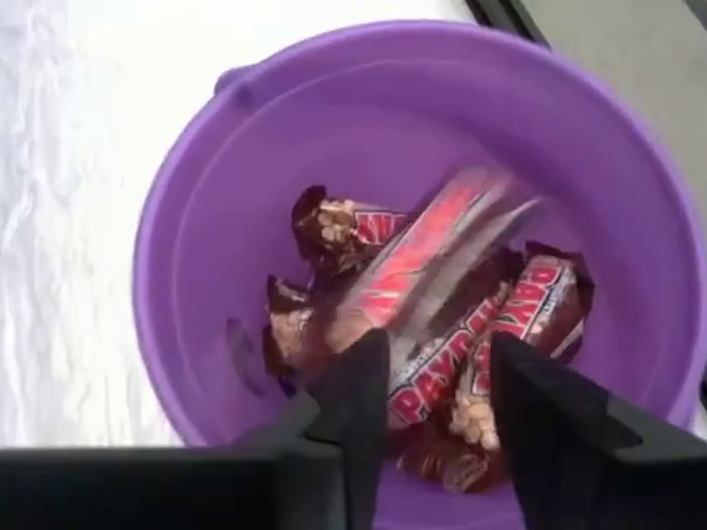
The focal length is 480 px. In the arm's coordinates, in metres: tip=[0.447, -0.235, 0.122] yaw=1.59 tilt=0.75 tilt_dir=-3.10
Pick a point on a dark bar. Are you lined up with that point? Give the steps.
Dark bar: pixel (432, 265)
Going straight down, the gripper lands at: (434, 380)
Gap right in the image: about 0.000 m
Gap up in the image: about 0.037 m
Image right, in the arm's axes = (cos(yaw), sin(yaw)) = (cos(1.59), sin(1.59)) = (-0.019, 1.000)
Image up, in the arm's axes = (-sin(yaw), cos(yaw)) = (-1.000, -0.019)
Move = gap right * image right + gap up * image up = 0.000 * (-0.019, 1.000) + 0.037 * (-1.000, -0.019) = (-0.037, -0.001) m
New position = tip + move = (0.447, -0.235) + (-0.037, -0.001) = (0.410, -0.236) m
Length of the move = sqrt((-0.037)^2 + (-0.001)^2) = 0.037 m
Lined up (within 0.02 m)? 0.037 >= 0.02, so no
